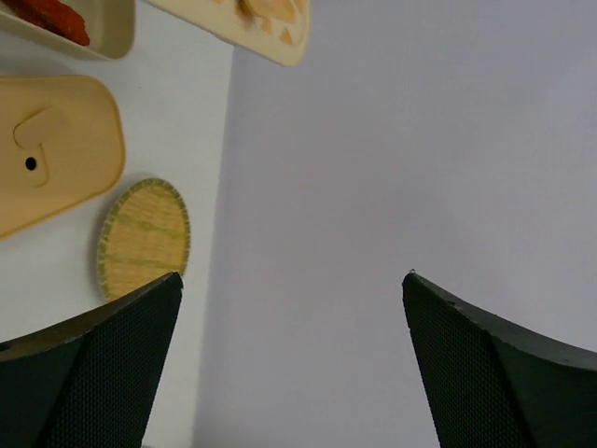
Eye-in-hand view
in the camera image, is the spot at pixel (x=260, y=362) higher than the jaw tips No.
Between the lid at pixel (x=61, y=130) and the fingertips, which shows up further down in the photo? The fingertips.
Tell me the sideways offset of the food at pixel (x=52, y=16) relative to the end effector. Left: 7.4 inches.
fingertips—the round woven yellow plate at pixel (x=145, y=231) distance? 14.5 inches.
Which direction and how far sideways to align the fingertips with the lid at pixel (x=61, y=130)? Left: 7.2 inches.
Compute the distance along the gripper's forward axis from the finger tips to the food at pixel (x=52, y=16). 9.0 inches.
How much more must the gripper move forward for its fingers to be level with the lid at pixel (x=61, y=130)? 6.4 inches.
